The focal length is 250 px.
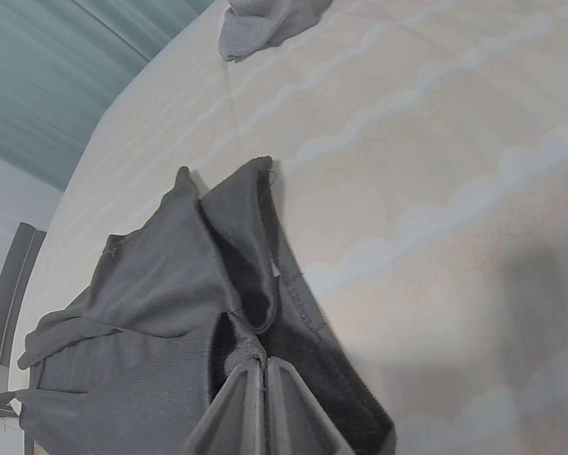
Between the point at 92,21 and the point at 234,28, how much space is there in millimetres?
1523

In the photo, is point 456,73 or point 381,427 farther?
point 456,73

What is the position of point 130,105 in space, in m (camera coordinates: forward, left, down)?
(0.680, 0.481, -0.396)

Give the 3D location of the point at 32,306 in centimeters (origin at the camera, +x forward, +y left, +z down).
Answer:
(48.7, 69.2, 21.8)

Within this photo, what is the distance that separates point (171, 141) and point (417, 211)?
0.30 m

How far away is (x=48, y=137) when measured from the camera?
147.4 cm

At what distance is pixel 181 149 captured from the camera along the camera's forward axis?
0.27 meters

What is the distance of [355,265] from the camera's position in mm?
114

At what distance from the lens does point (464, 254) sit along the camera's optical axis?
0.09 meters

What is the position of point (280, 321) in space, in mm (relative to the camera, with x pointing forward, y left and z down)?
(117, 1, 45)

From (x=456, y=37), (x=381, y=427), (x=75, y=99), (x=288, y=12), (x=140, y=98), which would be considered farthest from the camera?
(x=75, y=99)

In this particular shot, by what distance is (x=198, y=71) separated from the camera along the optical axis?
386 mm

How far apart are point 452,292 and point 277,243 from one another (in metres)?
0.09

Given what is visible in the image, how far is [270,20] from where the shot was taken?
238 millimetres

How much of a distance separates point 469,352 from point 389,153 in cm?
9.8

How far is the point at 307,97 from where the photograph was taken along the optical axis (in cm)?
18.4

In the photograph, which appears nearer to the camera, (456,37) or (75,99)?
(456,37)

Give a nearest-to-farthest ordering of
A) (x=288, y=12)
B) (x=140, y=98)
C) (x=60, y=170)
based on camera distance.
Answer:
1. (x=288, y=12)
2. (x=140, y=98)
3. (x=60, y=170)

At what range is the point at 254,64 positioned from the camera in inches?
10.34

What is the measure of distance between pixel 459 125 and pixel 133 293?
8.84 inches

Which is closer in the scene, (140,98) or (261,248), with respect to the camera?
(261,248)

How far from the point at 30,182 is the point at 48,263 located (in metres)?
2.09

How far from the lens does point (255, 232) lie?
0.14m
